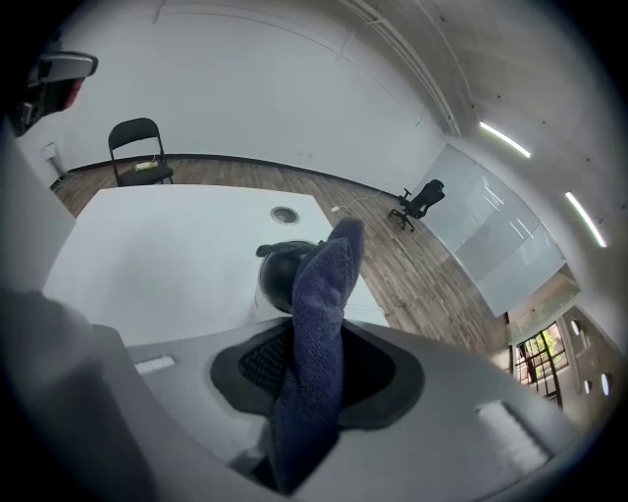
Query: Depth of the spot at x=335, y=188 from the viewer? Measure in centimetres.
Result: 255.2 cm
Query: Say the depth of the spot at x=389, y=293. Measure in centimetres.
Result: 128.6 cm
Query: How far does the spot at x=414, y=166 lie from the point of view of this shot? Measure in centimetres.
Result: 313.8 cm
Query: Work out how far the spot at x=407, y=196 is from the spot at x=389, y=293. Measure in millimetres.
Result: 3768 mm
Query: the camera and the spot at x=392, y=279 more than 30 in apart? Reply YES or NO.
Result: YES
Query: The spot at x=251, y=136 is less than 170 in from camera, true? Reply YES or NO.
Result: YES
